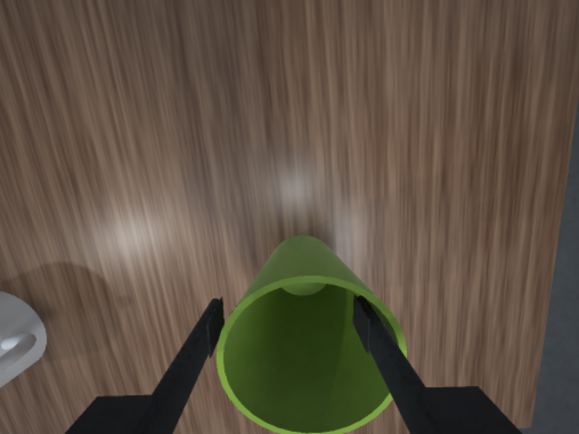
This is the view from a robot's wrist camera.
**Question:** Find the depth of the cup at (303, 345).
**Answer:** 0.149 metres

**Question:** Find the depth of the spot at (189, 26).
**Answer:** 0.163 metres

**Question:** Find the depth of the spot at (195, 237).
**Answer:** 0.194 metres

**Question:** Find the depth of the spot at (60, 402).
**Answer:** 0.231 metres

**Question:** Find the depth of the spot at (531, 172).
**Answer:** 0.178 metres

**Question:** Find the depth of the spot at (490, 52).
**Answer:** 0.163 metres

**Question:** Let me know whether the spot at (189, 161) is farther from the camera than 0.078 metres.
**Answer:** Yes

**Question:** What depth does the camera see the spot at (413, 34) at?
**Answer:** 0.161 metres

